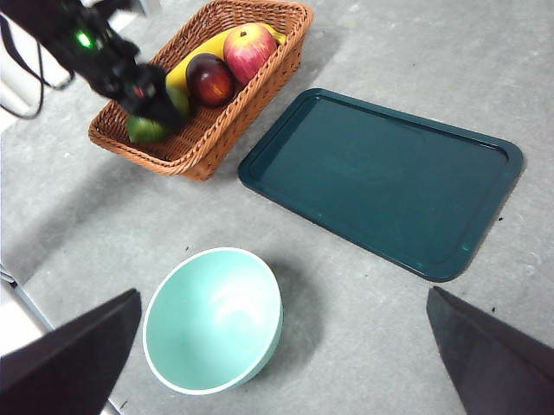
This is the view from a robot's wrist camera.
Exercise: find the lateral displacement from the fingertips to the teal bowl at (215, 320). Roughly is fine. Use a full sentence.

Measured sideways from the fingers, the position of the teal bowl is 7 centimeters left.

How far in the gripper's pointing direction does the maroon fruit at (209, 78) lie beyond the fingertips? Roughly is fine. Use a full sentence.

The axial distance from the jaws to the maroon fruit at (209, 78) is 41 centimeters.

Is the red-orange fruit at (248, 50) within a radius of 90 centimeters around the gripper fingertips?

yep

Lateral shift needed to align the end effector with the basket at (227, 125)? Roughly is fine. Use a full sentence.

Laterally, the basket lies away from the gripper tips by 6 centimeters left.

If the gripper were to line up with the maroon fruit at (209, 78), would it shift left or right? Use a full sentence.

For alignment with the maroon fruit at (209, 78), the direction of travel is left.

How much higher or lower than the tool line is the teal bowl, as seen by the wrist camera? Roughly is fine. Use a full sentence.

The gripper's vertical error to the teal bowl, expressed in its own frame, is 16 centimeters down.

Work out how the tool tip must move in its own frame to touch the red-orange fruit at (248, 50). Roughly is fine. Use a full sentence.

Using the gripper's own axes, the move from the fingertips to the red-orange fruit at (248, 50) is 4 centimeters left, 8 centimeters up and 41 centimeters forward.

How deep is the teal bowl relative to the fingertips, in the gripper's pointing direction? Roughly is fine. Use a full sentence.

The remaining forward travel before the fingers are even with the teal bowl is 20 centimeters.

